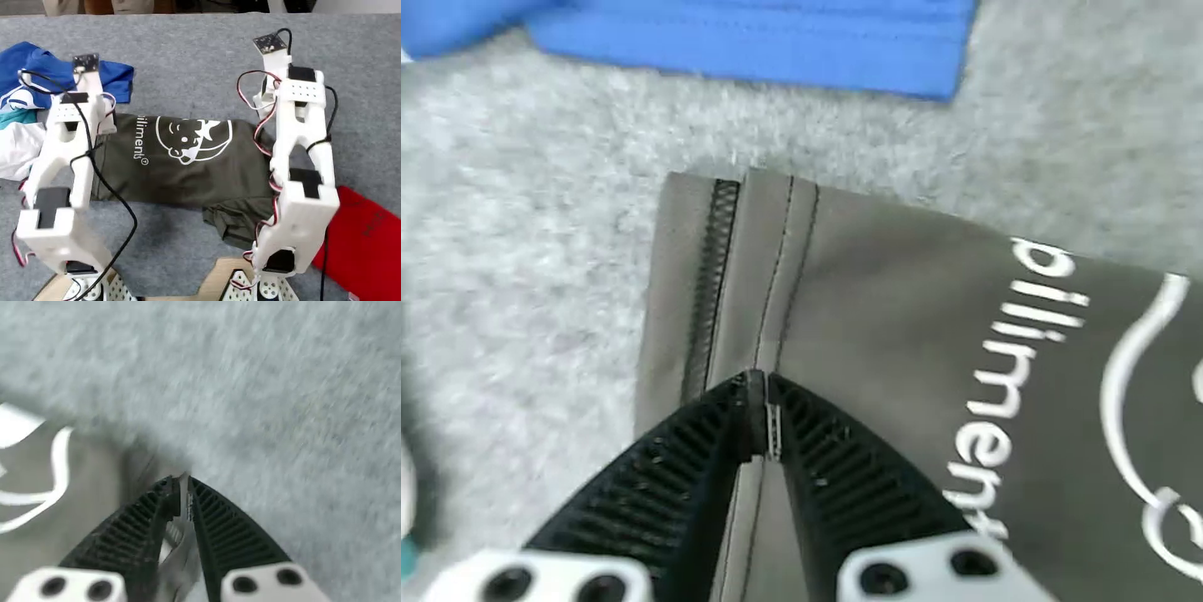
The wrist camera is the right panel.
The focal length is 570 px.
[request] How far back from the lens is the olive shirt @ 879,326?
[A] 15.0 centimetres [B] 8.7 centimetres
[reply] A
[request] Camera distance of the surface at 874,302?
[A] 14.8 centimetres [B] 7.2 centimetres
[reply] A
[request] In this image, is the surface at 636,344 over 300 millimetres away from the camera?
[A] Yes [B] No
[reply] B
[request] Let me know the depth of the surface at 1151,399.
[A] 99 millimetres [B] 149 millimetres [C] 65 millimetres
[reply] B
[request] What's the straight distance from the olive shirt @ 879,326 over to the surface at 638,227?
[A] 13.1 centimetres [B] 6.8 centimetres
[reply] B
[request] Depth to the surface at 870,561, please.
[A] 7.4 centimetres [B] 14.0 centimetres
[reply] A
